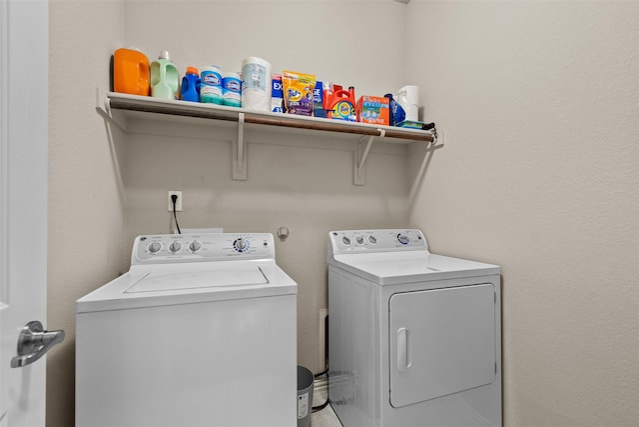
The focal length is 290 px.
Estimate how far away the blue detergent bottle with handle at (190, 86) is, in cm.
148.4
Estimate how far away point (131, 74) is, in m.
1.368
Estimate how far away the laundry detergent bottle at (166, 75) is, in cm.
145.7
